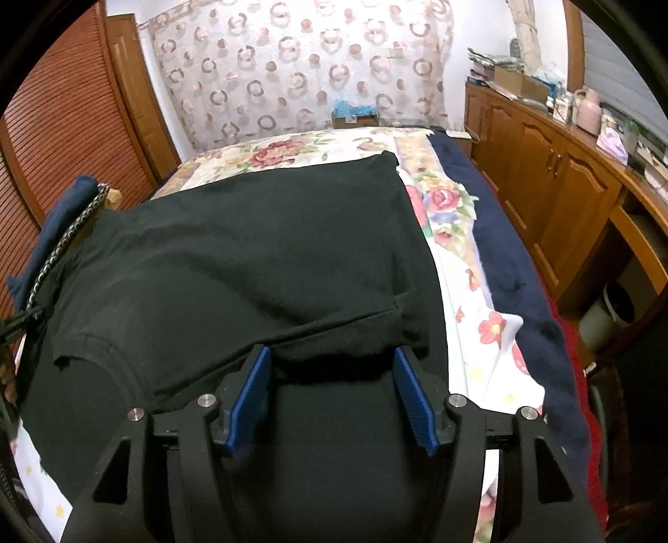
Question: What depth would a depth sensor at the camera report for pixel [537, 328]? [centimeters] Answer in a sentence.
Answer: Pixel [537, 328] is at a depth of 37.5 centimetres.

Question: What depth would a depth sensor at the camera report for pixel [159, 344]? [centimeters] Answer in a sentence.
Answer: Pixel [159, 344] is at a depth of 14.2 centimetres.

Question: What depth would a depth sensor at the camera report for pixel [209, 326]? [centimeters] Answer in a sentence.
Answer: Pixel [209, 326] is at a depth of 15.3 centimetres.

